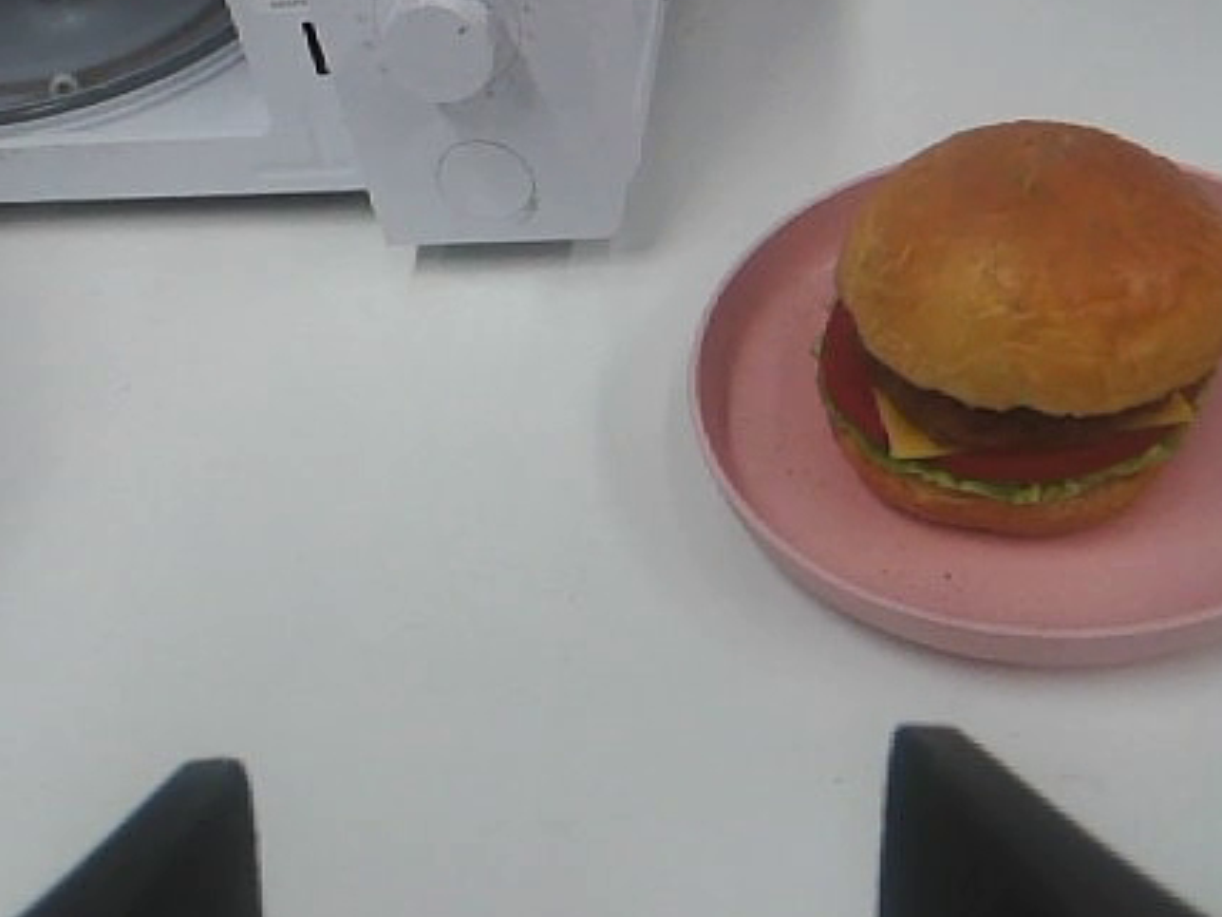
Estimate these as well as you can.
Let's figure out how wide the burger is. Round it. 0.10 metres.
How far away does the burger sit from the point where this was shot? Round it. 0.36 metres.
